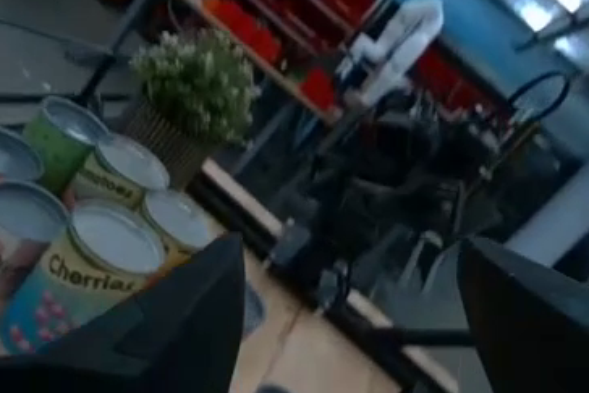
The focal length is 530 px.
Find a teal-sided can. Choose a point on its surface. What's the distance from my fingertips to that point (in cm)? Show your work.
Where the fingertips would meet: at (359, 263), depth ≈ 11.0 cm
Teal-sided can: at (65, 131), depth ≈ 43.8 cm
Ahead = object depth − fingertip depth = 43.8 − 11.0 = 32.8 cm
Right of the fingertips ≈ -21.6 cm
Down from the fingertips ≈ -5.3 cm
Distance = √(ahead² + right² + down²) = √(32.8² + (-21.6)² + (-5.3)²) = 39.6 cm
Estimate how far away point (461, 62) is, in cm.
436.6
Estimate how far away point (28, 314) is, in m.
0.330
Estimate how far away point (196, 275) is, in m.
0.082
